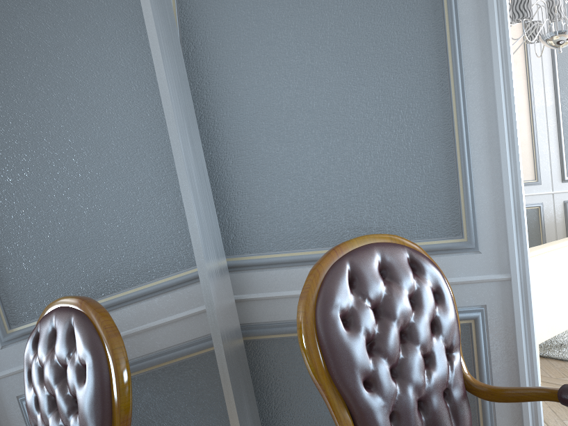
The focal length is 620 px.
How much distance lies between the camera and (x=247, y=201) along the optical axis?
1.75 metres

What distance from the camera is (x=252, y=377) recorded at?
1783 mm

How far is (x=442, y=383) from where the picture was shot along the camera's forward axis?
58.6 inches

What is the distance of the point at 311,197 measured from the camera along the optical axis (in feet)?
5.70

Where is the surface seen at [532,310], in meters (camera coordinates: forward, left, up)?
(1.72, -0.69, -0.27)

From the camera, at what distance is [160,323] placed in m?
1.09

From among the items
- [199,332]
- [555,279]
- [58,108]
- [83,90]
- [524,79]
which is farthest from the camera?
[524,79]

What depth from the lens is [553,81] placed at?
5153 mm

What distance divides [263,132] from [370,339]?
0.66 m

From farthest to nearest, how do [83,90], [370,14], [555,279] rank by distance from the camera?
[555,279]
[370,14]
[83,90]

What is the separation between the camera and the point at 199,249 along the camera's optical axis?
1.46 m

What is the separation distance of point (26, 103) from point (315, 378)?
0.87m

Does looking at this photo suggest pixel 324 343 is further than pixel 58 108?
Yes

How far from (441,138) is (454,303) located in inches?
17.8

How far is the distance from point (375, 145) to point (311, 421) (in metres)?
0.80

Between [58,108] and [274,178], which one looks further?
[274,178]

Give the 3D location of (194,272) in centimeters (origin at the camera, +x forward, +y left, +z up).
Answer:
(138, 20, -13)

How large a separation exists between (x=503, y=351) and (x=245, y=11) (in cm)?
120

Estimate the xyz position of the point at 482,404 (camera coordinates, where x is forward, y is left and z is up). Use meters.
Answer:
(1.73, -0.55, -0.53)

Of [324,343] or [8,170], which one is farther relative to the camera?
[324,343]

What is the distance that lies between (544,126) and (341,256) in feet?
14.3

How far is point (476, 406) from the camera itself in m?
1.74

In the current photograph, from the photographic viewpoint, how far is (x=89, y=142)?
3.04 ft
